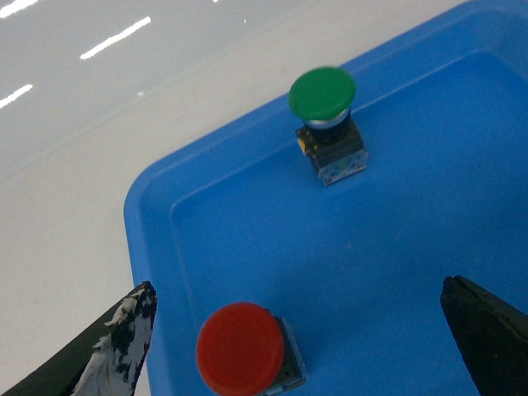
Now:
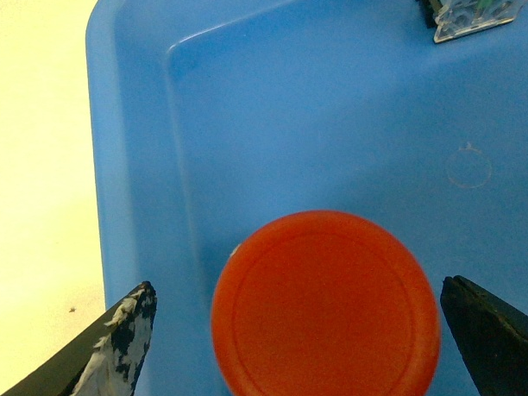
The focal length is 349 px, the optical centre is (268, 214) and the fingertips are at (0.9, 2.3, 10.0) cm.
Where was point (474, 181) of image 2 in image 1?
[356, 265]
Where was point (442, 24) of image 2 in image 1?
[323, 178]
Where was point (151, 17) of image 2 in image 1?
[161, 191]
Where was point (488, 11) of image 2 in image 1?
[347, 166]
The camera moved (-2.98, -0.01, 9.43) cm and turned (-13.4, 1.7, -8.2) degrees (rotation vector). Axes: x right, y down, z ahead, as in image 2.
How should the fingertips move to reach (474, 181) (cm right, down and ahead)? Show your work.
Same point in image 1: (356, 265)
Lens distortion: small
With the camera's turn undone = (356, 265) rotated by (13.4, -1.7, 8.2) degrees = (342, 194)
Shift in x = 342 - 474 = -132 px
Pixels from centre = 342 - 268 = 74 px
Depth = (focal length · move right - pixels from centre · move ahead) / shift = (349 · (-2.98) - 74 · 9.43) / (-132) = (-1040.02 - 697.82) / (-132) = -1737.84 / (-132) = 13.2 cm
Right of the camera = (x - centre x) · depth / focal length = (474 - 268) · 13.2 / 349 = 7.8 cm
Down from the camera = (y - centre y) · depth / focal length = (181 - 214) · 13.2 / 349 = -1.2 cm
From the fingertips = (right, down, depth) - fingertips = (7.8, -1.2, 13.2) - (0.9, 2.3, 10.0) = (6.9, -3.5, 3.2) cm
Is that point where the fingertips would close? no
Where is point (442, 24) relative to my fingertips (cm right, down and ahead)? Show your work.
Same point in image 1: (323, 178)
Lens distortion: small
With the camera's turn undone = (323, 178) rotated by (13.4, -1.7, 8.2) degrees = (326, 101)
Shift in x = 326 - 442 = -116 px
Pixels from centre = 326 - 268 = 58 px
Depth = (focal length · move right - pixels from centre · move ahead) / shift = (349 · (-2.98) - 58 · 9.43) / (-116) = (-1040.02 - 546.94) / (-116) = -1586.96 / (-116) = 13.7 cm
Right of the camera ≈ 7.0 cm
Down from the camera ≈ -7.6 cm
From the fingertips = (right, down, depth) - fingertips = (7.0, -7.6, 13.7) - (0.9, 2.3, 10.0) = (6.1, -9.9, 3.7) cm
Is that point where the fingertips would close? no
